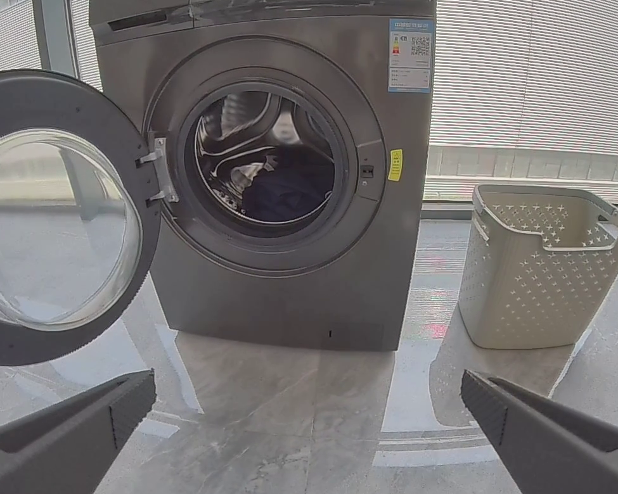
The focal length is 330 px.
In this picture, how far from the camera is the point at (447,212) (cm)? Estimated at 135.9cm.
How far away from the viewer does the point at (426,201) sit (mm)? Roughly 1385mm from the viewpoint.
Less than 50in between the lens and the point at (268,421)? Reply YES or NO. YES.
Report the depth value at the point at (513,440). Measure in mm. It's 76mm away.
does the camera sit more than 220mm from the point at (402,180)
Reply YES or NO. YES.
